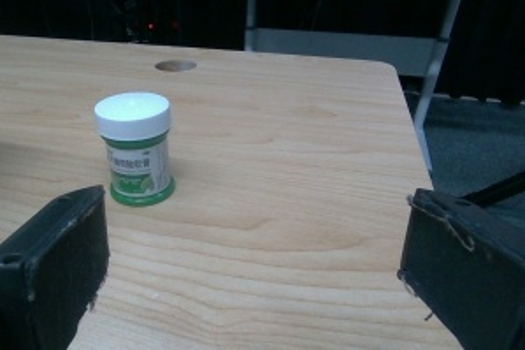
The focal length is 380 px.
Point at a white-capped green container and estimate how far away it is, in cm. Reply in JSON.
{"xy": [134, 113], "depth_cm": 19.5}
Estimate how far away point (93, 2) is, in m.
1.853
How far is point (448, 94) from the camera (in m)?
2.021
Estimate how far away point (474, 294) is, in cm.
7.3
